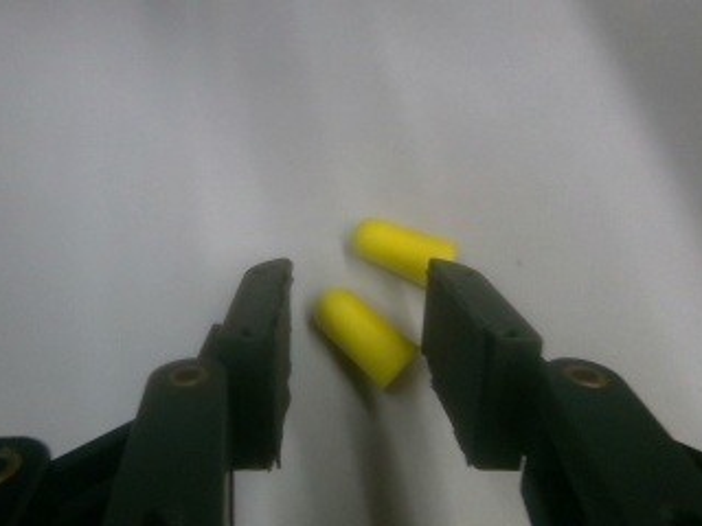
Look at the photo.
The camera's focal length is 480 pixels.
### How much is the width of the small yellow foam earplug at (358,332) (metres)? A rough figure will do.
0.01m

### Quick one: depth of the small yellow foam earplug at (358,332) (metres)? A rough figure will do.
0.10m

